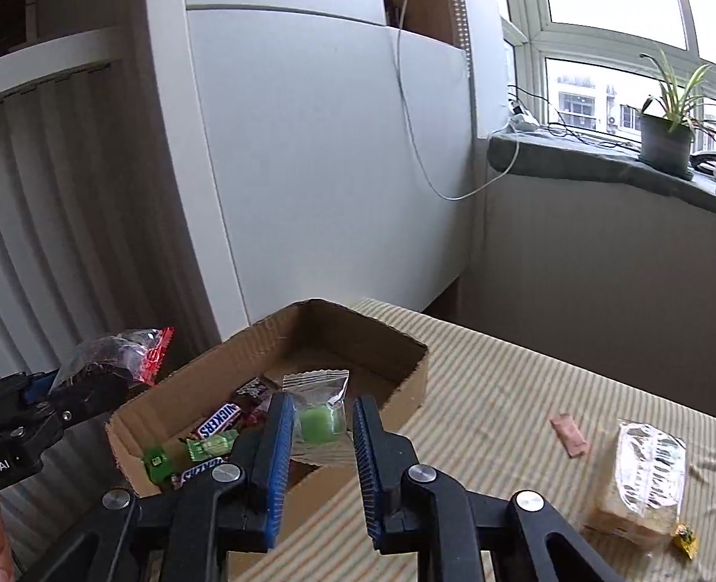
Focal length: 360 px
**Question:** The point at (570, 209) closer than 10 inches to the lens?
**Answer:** nope

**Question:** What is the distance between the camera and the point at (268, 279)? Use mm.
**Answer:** approx. 377 millimetres

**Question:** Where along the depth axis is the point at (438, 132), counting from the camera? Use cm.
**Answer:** approx. 59.4 centimetres

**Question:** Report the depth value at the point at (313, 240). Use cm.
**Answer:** approx. 41.9 centimetres

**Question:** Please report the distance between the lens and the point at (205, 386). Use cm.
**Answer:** approx. 32.2 centimetres

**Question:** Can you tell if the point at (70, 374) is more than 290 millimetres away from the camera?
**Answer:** nope

